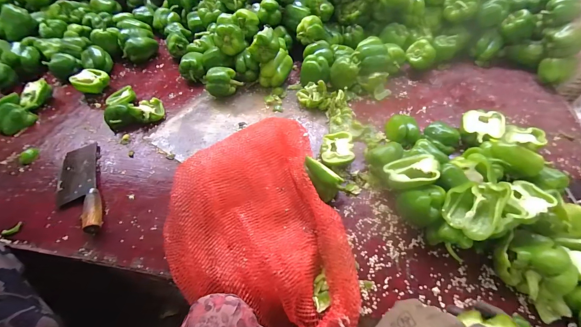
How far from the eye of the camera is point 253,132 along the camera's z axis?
605mm

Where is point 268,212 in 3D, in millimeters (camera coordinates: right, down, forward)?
(-46, 101, 548)

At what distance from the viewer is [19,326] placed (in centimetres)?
37.7

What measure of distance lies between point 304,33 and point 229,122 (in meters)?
0.367

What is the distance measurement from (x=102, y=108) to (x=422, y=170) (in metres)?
0.846

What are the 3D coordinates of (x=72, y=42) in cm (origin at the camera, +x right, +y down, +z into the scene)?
(-67.8, -37.7, 83.4)

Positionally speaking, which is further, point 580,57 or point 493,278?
point 580,57

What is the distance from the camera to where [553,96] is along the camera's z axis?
0.837 meters

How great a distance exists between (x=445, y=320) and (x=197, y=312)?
11.42 inches

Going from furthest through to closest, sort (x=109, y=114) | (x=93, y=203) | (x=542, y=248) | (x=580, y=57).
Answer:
(x=580, y=57) > (x=109, y=114) > (x=93, y=203) > (x=542, y=248)

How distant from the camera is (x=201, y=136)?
70.2cm

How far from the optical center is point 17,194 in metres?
0.611

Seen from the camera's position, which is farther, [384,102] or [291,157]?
[384,102]

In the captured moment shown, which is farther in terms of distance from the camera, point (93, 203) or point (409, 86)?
point (409, 86)

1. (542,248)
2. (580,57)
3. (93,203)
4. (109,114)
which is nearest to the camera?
(542,248)

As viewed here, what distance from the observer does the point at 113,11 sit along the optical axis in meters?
1.045

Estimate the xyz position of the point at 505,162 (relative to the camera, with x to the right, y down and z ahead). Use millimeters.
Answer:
(460, -2, 576)

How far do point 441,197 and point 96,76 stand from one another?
0.935 metres

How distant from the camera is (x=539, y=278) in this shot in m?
0.448

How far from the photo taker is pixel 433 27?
0.917 m

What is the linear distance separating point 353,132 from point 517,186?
35.4 centimetres

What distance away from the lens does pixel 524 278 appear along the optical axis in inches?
18.33

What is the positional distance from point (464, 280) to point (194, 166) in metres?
0.560
